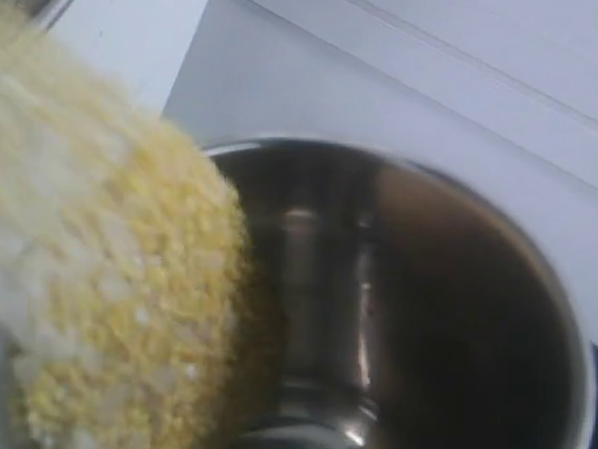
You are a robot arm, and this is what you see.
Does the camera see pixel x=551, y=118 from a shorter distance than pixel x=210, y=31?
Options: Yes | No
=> Yes
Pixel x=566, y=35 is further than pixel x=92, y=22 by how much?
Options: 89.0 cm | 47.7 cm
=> 47.7 cm
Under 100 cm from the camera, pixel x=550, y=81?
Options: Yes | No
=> Yes
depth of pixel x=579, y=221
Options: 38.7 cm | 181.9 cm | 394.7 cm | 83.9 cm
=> 83.9 cm
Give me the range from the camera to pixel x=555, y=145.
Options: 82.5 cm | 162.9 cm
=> 82.5 cm
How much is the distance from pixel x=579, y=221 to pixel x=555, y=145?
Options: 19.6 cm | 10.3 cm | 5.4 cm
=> 10.3 cm
